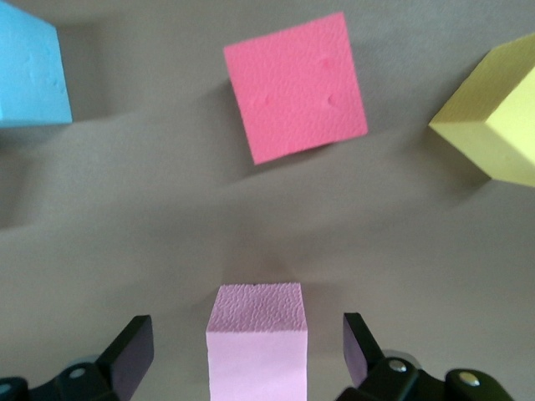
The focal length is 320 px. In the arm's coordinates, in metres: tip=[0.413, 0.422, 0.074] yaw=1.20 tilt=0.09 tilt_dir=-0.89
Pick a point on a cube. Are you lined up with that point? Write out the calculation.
Cube: at (34, 98)
Spot straight below the gripper: (258, 261)
Offset right in the picture ≈ -0.126 m
Offset up in the picture ≈ 0.114 m
Picture right, in the arm's axes = (cos(yaw), sin(yaw)) = (cos(1.20), sin(1.20)) = (0.362, 0.932)
Picture up, in the arm's axes = (-sin(yaw), cos(yaw)) = (-0.932, 0.362)
Move = offset right × picture right + offset up × picture up = -0.126 × (0.362, 0.932) + 0.114 × (-0.932, 0.362) = (-0.152, -0.076) m
New position = tip + move = (0.413, 0.422) + (-0.152, -0.076) = (0.261, 0.346) m
Length of the move = √((-0.152)² + (-0.076)²) = 0.170 m
Lined up (within 0.02 m)? 0.170 ≥ 0.02, so no
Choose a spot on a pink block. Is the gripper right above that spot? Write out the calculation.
Pink block: at (257, 334)
Spot straight below the gripper: (258, 261)
Offset right in the picture ≈ 0.003 m
Offset up in the picture ≈ -0.021 m
Picture right, in the arm's axes = (cos(yaw), sin(yaw)) = (cos(1.20), sin(1.20)) = (0.362, 0.932)
Picture up, in the arm's axes = (-sin(yaw), cos(yaw)) = (-0.932, 0.362)
Move = offset right × picture right + offset up × picture up = 0.003 × (0.362, 0.932) + (-0.021) × (-0.932, 0.362) = (0.021, -0.005) m
New position = tip + move = (0.413, 0.422) + (0.021, -0.005) = (0.434, 0.417) m
Length of the move = √(0.021² + (-0.005)²) = 0.022 m
Lined up (within 0.02 m)? 0.022 ≥ 0.02, so no
